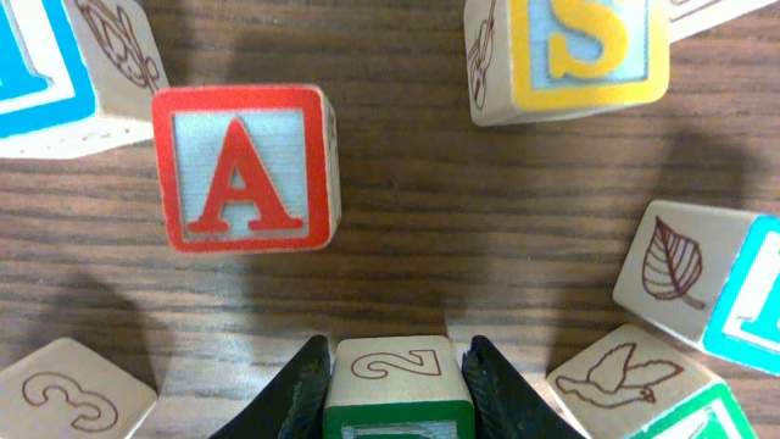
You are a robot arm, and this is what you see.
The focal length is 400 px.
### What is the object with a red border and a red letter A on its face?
A toy alphabet block

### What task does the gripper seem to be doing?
Picking up or placing a toy block

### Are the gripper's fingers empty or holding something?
Holding something

